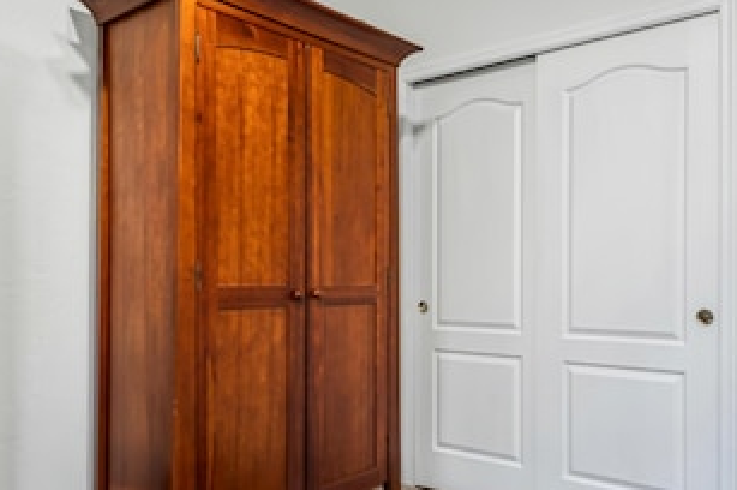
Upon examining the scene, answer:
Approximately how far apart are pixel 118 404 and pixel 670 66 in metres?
2.52

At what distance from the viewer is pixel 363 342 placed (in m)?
2.88

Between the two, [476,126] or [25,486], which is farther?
[476,126]

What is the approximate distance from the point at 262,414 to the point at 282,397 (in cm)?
10

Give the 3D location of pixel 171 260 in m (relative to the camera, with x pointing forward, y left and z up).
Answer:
(2.23, 0.64, -0.06)

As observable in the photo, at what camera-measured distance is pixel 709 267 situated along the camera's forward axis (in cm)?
252

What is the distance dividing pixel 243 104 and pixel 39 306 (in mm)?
1028

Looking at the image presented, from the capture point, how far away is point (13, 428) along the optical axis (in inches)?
93.2

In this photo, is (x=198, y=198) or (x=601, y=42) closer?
(x=198, y=198)

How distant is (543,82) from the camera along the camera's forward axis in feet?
9.99

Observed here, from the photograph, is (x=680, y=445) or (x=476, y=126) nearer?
(x=680, y=445)

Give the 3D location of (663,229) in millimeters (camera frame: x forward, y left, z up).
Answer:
(2660, -1227, 59)

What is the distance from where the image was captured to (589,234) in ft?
9.42

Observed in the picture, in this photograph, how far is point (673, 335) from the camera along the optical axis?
2.61 meters

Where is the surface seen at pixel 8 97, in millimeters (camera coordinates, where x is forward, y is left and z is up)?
(2423, 1228, 497)

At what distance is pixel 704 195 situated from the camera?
2.56 m

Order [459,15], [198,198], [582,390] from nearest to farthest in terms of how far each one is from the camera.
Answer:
[198,198] → [582,390] → [459,15]

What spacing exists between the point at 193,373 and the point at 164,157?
0.73 meters

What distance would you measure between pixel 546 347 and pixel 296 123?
4.90ft

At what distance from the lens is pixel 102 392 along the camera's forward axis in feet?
8.19

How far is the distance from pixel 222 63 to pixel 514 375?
1.90 meters

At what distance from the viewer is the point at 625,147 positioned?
9.12ft

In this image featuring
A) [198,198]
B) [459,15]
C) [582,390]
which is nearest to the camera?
[198,198]
